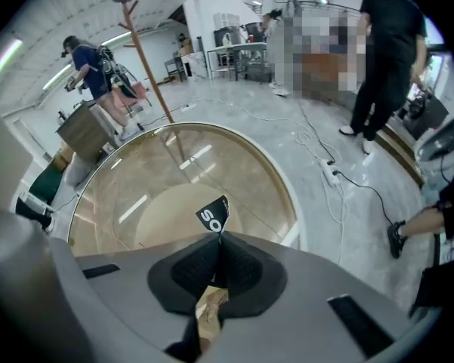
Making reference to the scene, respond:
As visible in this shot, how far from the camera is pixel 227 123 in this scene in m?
1.096

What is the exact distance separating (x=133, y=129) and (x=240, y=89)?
76.83 inches

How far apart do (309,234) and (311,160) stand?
1.766 feet

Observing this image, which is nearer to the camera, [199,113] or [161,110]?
[199,113]

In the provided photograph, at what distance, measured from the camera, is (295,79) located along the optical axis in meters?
1.150

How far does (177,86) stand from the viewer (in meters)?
2.655

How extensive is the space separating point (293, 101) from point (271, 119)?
75.3 cm

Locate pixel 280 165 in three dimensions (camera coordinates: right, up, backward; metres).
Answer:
(0.375, 0.115, -0.762)

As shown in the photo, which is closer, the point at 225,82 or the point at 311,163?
the point at 311,163

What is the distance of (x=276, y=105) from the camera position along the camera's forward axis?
123.3 cm

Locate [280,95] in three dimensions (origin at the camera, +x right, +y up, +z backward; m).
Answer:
(0.843, 1.332, -1.422)

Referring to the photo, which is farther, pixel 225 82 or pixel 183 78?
pixel 183 78

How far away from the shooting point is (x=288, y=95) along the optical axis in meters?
1.391

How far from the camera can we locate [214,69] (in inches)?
89.81

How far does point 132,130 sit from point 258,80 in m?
2.729

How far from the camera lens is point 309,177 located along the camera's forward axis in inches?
26.96

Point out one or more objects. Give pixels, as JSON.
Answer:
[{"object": "small black wrapper scrap", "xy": [214, 215]}, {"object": "red-brown coat stand", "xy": [145, 66]}]

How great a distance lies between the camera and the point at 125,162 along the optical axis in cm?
33.4
